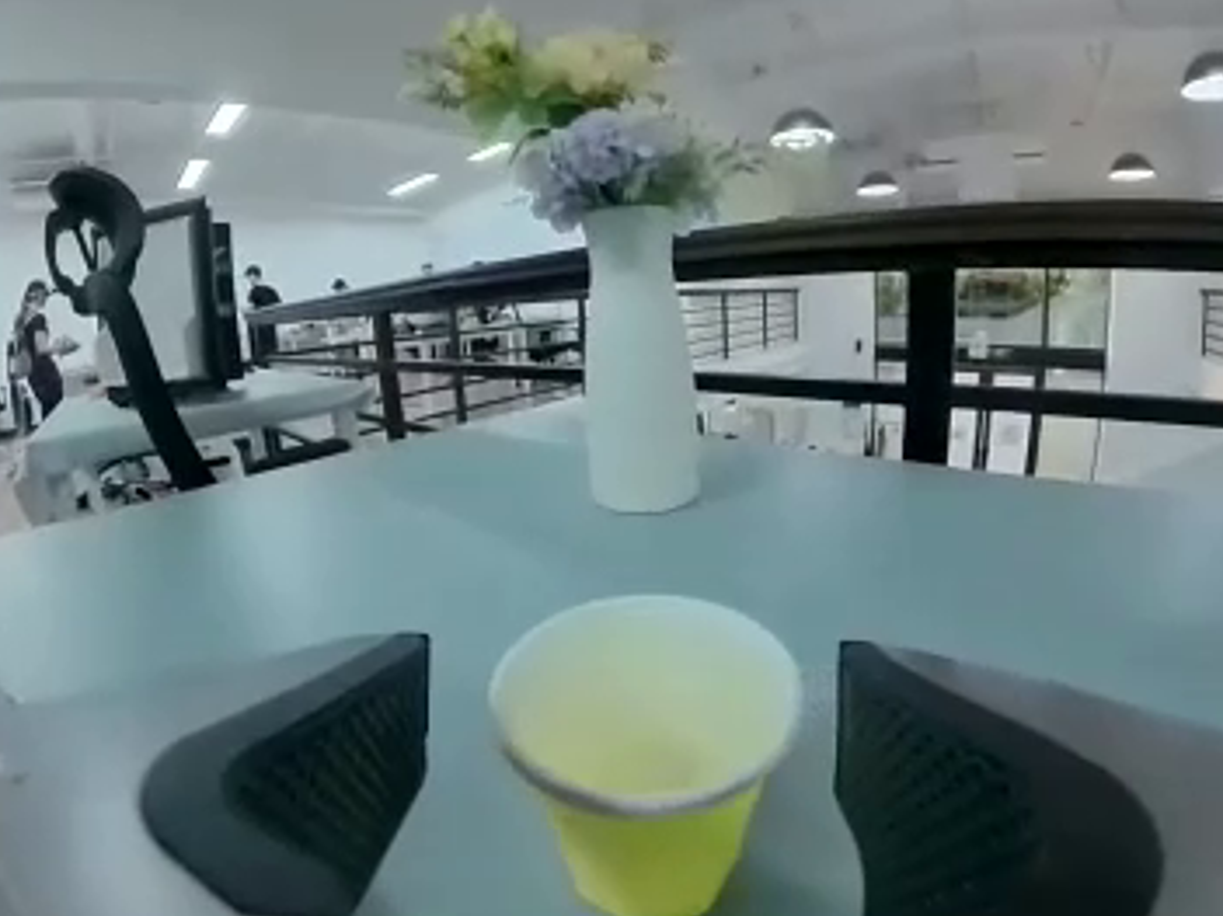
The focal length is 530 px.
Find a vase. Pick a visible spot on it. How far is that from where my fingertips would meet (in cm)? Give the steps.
Where the fingertips would meet: pixel (594, 641), depth ≈ 10.7 cm
Vase: pixel (642, 451), depth ≈ 41.7 cm
Forward = object depth − fingertip depth = 41.7 − 10.7 = 31.0 cm
Right of the fingertips ≈ 1.9 cm
Down from the fingertips ≈ -0.7 cm
Total distance = √(forward² + right² + down²) = √(31.0² + 1.9² + (-0.7)²) = 31.1 cm
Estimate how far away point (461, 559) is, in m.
0.361
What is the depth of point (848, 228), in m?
0.635
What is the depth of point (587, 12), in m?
4.003
